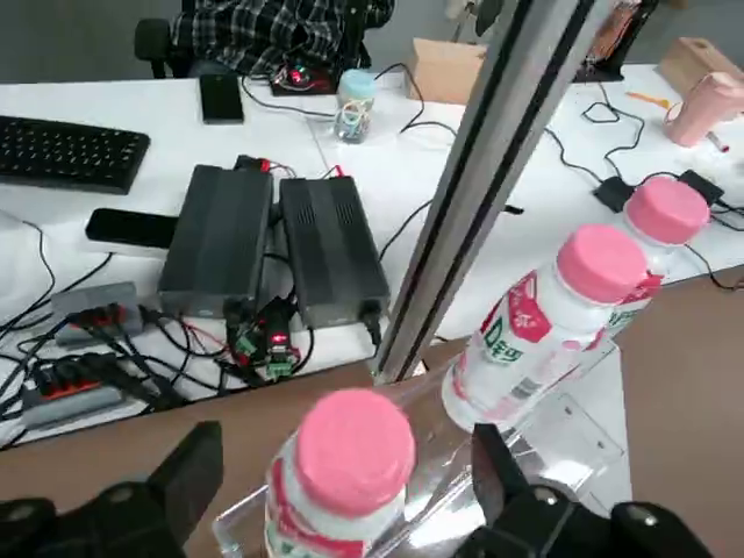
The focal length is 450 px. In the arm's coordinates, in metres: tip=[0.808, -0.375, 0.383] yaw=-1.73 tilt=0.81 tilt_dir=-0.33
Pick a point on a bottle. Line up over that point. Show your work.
Bottle: at (337, 479)
Where the gripper would land: (350, 431)
Error right in the image ≈ -0.004 m
Error up in the image ≈ -0.018 m
Image right, in the arm's axes = (cos(yaw), sin(yaw)) = (cos(-1.73), sin(-1.73)) = (-0.159, -0.987)
Image up, in the arm's axes = (-sin(yaw), cos(yaw)) = (0.987, -0.159)
Move = error right · image right + error up · image up = -0.004 · (-0.159, -0.987) + (-0.018) · (0.987, -0.159) = (-0.017, 0.007) m
New position = tip + move = (0.808, -0.375) + (-0.017, 0.007) = (0.791, -0.368) m
Distance to move = √((-0.017)² + 0.007²) = 0.018 m
Lined up before moving (within 0.02 m)? 0.018 < 0.02, so yes
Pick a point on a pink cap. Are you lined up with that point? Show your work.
Pink cap: at (355, 456)
Where the gripper would land: (350, 431)
Error right in the image ≈ 0.001 m
Error up in the image ≈ -0.011 m
Image right, in the arm's axes = (cos(yaw), sin(yaw)) = (cos(-1.73), sin(-1.73)) = (-0.159, -0.987)
Image up, in the arm's axes = (-sin(yaw), cos(yaw)) = (0.987, -0.159)
Move = error right · image right + error up · image up = 0.001 · (-0.159, -0.987) + (-0.011) · (0.987, -0.159) = (-0.011, 0.001) m
New position = tip + move = (0.808, -0.375) + (-0.011, 0.001) = (0.797, -0.374) m
Distance to move = √((-0.011)² + 0.001²) = 0.011 m
Lined up (within 0.02 m)? 0.011 < 0.02, so yes
